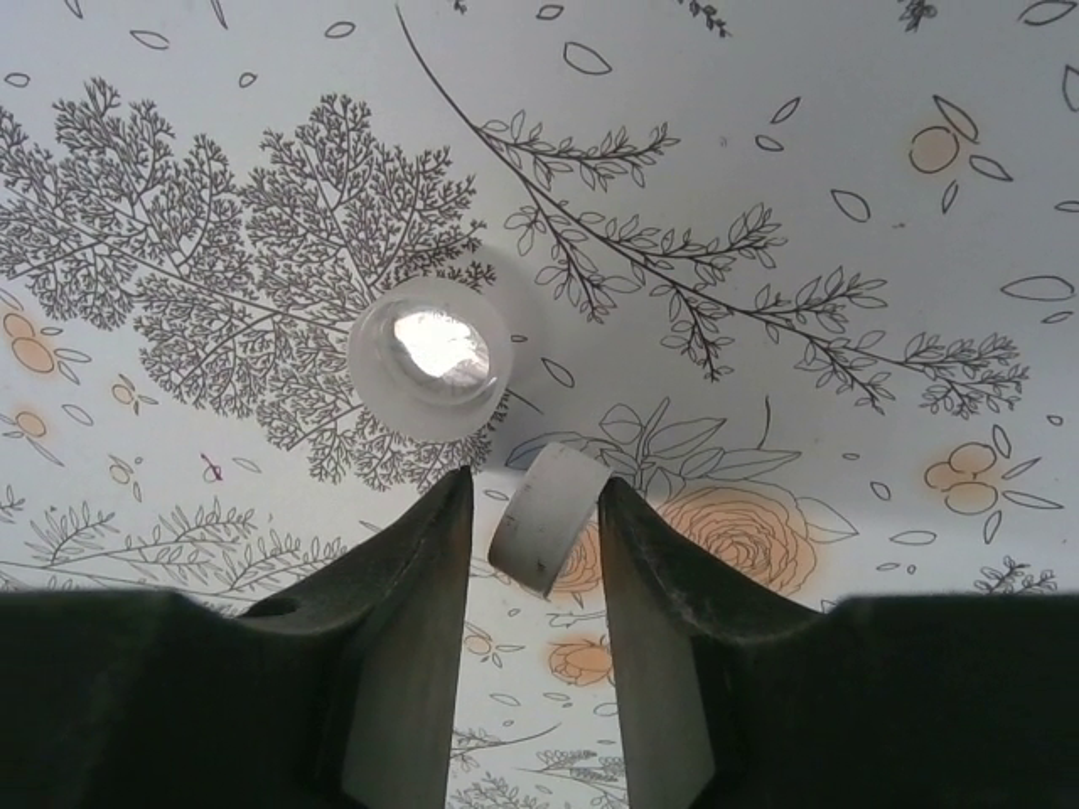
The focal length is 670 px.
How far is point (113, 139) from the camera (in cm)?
13.3
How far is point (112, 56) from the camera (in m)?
0.125
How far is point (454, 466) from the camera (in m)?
0.158
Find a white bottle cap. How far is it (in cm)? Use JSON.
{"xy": [543, 516], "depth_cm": 13.6}
